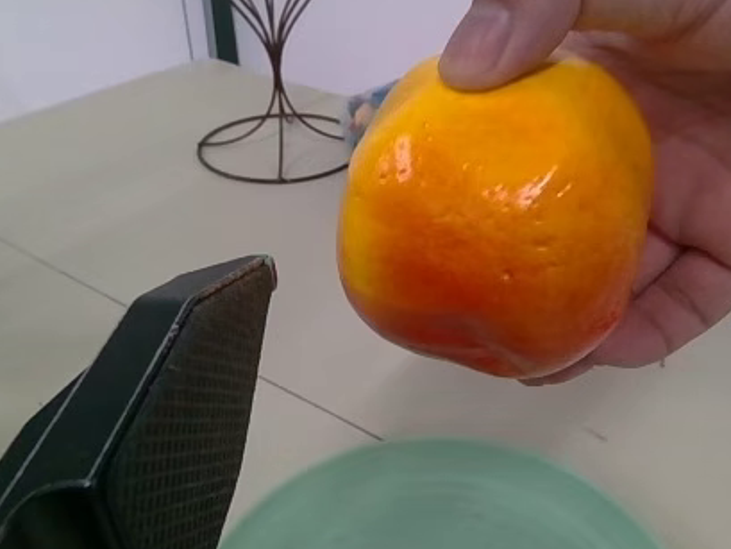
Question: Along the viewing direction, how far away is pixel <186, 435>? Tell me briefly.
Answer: Looking through the camera, pixel <186, 435> is about 73mm away.

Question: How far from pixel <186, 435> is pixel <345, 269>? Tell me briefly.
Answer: The segment joining pixel <345, 269> and pixel <186, 435> has a length of 57mm.

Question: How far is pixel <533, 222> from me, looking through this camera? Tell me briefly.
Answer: Pixel <533, 222> appears at a camera distance of 107mm.

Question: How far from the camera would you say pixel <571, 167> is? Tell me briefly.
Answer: Pixel <571, 167> is at a depth of 108mm.

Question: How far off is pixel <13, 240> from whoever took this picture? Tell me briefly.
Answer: The distance between the lens and pixel <13, 240> is 545mm.

